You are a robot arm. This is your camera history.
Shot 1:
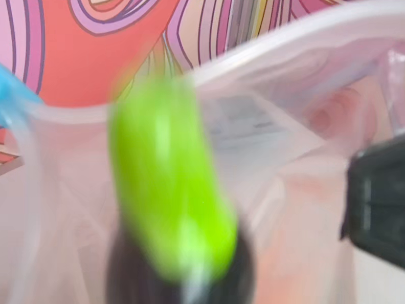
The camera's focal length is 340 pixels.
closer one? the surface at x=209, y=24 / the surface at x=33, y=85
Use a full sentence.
The surface at x=209, y=24 and the surface at x=33, y=85 differ in depth, and the closer of them is the surface at x=33, y=85.

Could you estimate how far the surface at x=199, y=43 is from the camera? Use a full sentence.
In camera coordinates, the surface at x=199, y=43 has a depth of 65.9cm.

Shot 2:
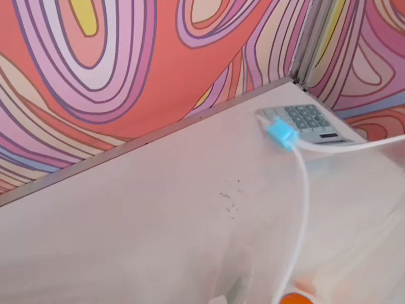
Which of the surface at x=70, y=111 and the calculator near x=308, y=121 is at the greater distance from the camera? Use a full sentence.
From the camera's viewpoint, the farther of the surface at x=70, y=111 and the calculator near x=308, y=121 is the calculator near x=308, y=121.

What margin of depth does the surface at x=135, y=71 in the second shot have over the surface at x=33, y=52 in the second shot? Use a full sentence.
Taking the surface at x=33, y=52 in the second shot as the reference, the surface at x=135, y=71 in the second shot is farther away by 10.8cm.

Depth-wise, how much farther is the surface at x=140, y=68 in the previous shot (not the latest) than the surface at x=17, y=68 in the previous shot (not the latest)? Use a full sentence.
Behind the surface at x=17, y=68 in the previous shot (not the latest), at a greater camera distance, sits the surface at x=140, y=68 in the previous shot (not the latest), by 13.8cm.

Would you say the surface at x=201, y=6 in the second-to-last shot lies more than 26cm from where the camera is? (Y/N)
Y

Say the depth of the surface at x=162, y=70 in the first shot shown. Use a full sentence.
The surface at x=162, y=70 in the first shot shown lies at roughly 62.7cm from the camera.

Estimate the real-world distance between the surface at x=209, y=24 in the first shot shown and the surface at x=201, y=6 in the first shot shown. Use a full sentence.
The straight-line distance between the surface at x=209, y=24 in the first shot shown and the surface at x=201, y=6 in the first shot shown is 4.1cm.

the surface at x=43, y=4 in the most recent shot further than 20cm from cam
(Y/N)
Y

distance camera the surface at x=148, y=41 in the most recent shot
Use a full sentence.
The surface at x=148, y=41 in the most recent shot is at a depth of 53.8cm.

